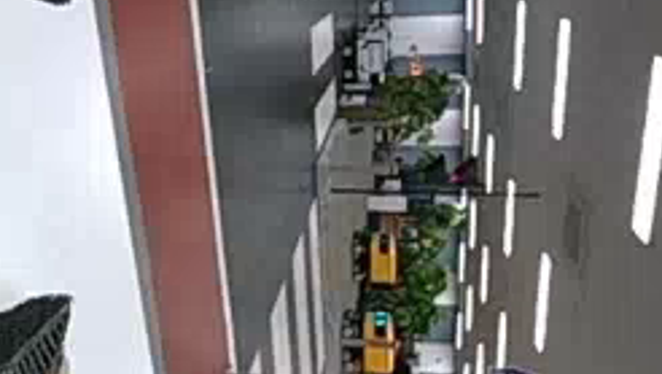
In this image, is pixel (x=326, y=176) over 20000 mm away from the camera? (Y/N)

N

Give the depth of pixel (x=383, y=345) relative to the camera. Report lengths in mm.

The camera is 7836 mm from pixel (x=383, y=345).

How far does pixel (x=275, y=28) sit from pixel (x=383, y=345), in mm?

roughly 4682 mm

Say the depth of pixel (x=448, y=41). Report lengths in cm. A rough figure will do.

Estimated at 1267 cm.

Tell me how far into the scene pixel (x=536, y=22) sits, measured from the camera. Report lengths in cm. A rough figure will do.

Approximately 741 cm.

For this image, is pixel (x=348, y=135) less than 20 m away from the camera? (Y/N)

Y

